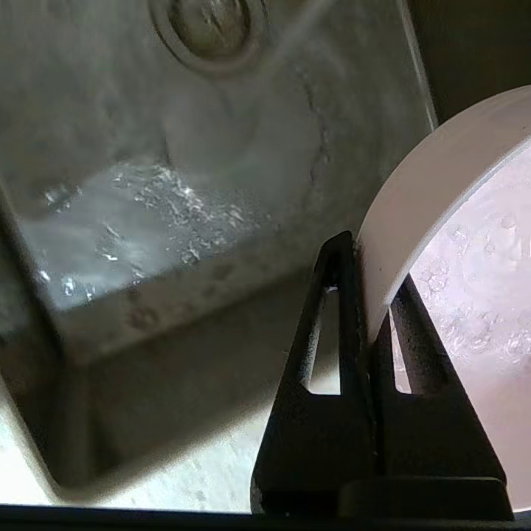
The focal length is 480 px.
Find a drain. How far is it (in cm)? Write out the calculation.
Location: (210, 30)
Opposite edges: (161, 36), (260, 36)
Span in the image = 260 - 161 = 99 px
True span ≈ 10.2 cm
Distance = focal length * true span / span in the image = 480 * 10.2 / 99 = 49.5 cm
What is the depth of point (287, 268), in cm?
51.3
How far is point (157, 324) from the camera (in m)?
0.46
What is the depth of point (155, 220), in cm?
45.9
